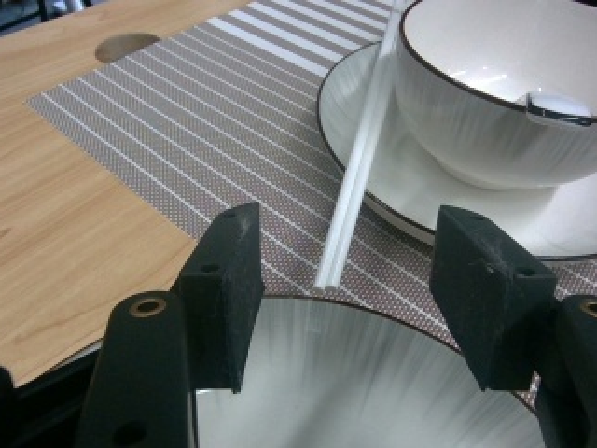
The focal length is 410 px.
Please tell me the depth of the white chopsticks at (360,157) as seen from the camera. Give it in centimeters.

Its depth is about 17.6 centimeters.

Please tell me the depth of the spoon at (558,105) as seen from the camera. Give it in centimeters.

Its depth is about 11.2 centimeters.

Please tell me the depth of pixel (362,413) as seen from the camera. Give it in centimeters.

Its depth is about 12.8 centimeters.

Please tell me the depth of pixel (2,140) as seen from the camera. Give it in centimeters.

Its depth is about 23.8 centimeters.

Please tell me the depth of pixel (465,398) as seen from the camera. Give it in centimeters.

Its depth is about 11.6 centimeters.

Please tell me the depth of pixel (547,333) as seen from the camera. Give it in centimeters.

Its depth is about 7.0 centimeters.

